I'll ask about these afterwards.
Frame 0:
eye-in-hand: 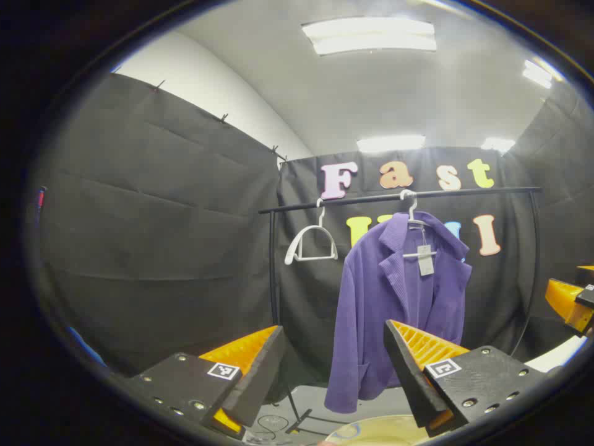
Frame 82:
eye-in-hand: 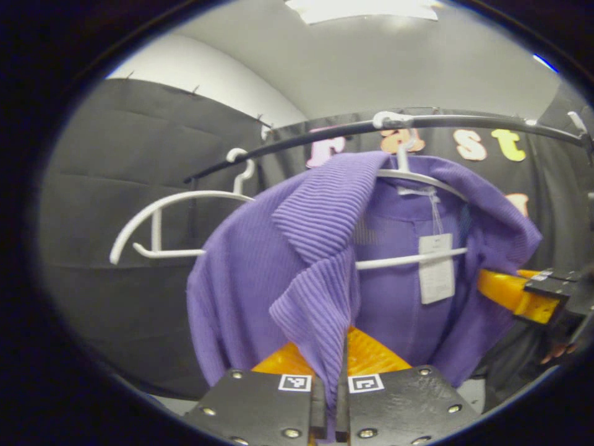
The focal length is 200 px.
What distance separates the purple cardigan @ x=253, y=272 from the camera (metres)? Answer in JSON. {"value_m": 0.15}
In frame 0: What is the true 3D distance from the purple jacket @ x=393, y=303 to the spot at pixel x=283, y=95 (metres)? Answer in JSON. {"value_m": 2.78}
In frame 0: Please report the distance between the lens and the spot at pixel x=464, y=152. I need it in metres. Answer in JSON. {"value_m": 0.96}
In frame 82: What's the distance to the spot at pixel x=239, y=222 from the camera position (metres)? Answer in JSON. {"value_m": 0.16}
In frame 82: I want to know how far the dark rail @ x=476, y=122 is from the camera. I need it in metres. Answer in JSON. {"value_m": 0.14}
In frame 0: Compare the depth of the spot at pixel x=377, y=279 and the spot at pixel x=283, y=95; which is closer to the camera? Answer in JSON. {"value": "spot at pixel x=377, y=279"}
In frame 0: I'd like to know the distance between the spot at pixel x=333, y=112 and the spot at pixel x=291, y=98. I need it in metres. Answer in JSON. {"value_m": 0.64}
